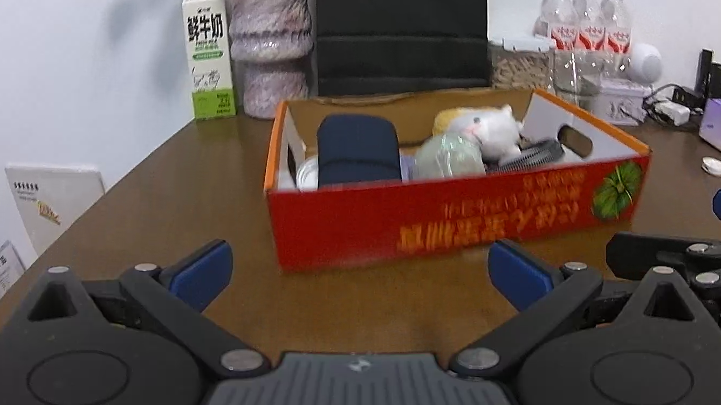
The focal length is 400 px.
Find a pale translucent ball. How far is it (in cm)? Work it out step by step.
Pixel: (450, 154)
Endpoints: (414, 158), (481, 153)
Size in pixels = √((481 − 414)² + (158 − 153)²) = 67 px
True size ≈ 5.8 cm
Depth = focal length × true size / size in pixels = 400 × 5.8 / 67 = 34.6 cm
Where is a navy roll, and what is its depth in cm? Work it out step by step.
Pixel: (357, 148)
Endpoints: (317, 152), (398, 144)
Size in pixels = √((398 − 317)² + (152 − 144)²) = 81 px
True size ≈ 7.2 cm
Depth = focal length × true size / size in pixels = 400 × 7.2 / 81 = 35.6 cm
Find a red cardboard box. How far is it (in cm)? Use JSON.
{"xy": [473, 218], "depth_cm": 28.0}
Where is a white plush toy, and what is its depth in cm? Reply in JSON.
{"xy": [496, 127], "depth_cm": 36.4}
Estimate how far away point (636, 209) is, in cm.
33.3
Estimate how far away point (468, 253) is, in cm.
29.4
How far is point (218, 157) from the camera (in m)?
0.49
